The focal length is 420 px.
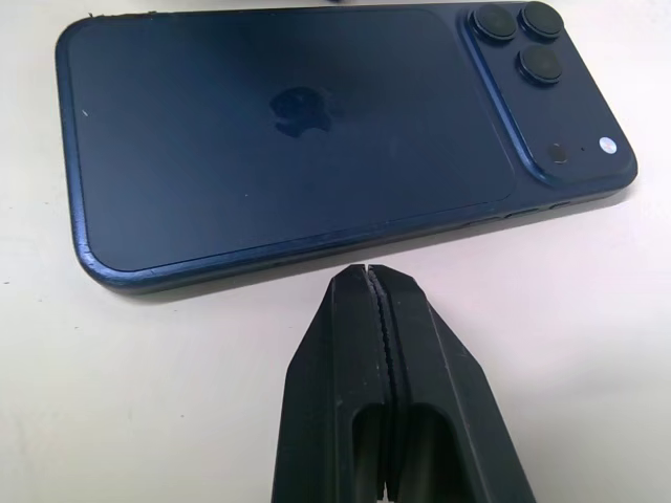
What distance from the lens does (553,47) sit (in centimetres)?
15.3

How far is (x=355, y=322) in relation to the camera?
0.069 m

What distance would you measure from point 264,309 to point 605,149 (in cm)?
12.7

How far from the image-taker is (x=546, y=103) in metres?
0.142

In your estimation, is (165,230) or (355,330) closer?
(355,330)

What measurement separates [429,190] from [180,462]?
95 millimetres

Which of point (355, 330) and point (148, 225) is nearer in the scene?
point (355, 330)

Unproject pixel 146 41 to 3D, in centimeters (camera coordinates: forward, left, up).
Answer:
(11.6, 5.2, 5.9)

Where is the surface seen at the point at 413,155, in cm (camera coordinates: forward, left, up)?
(12.3, -2.5, 2.8)

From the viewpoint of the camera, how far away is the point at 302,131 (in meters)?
0.117

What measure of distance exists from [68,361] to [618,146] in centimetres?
17.9

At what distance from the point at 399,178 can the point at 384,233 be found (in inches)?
0.71

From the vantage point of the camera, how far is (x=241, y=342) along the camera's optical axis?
4.05 inches

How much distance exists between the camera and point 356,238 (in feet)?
0.357

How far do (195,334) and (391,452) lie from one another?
0.196 feet

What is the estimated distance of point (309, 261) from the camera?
0.112 meters

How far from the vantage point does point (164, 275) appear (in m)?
0.097

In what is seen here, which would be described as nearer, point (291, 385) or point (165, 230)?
point (291, 385)

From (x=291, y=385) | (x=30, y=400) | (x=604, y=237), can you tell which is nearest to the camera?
(x=291, y=385)

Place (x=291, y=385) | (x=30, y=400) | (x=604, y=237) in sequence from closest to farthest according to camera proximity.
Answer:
(x=291, y=385), (x=30, y=400), (x=604, y=237)

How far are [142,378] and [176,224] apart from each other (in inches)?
1.49

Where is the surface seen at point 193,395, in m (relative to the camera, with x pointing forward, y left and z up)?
(0.098, 0.033, -0.035)

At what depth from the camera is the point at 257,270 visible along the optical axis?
10.7 centimetres
